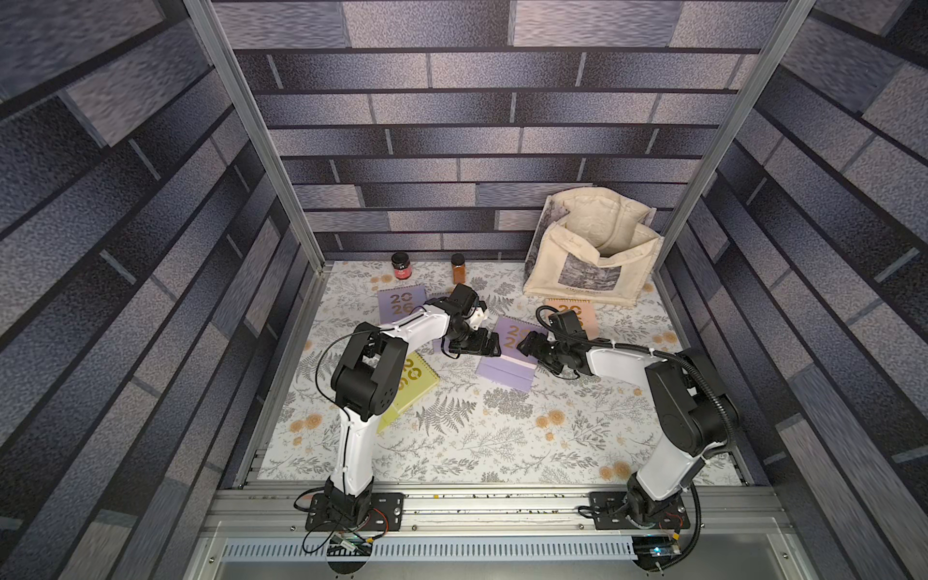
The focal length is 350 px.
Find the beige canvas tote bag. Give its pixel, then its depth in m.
(601, 244), 1.122 m
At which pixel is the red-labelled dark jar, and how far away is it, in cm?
(401, 266), 113.0 cm
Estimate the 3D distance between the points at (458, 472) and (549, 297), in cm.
58.7
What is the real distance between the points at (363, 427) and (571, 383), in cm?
59.2
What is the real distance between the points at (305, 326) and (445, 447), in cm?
57.9
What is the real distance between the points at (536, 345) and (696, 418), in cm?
42.4
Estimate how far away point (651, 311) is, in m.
1.109
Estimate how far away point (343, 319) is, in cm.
108.4
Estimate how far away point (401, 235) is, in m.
1.194
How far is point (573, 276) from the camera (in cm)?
103.8
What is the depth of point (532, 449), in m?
0.841
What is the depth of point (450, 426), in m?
0.876
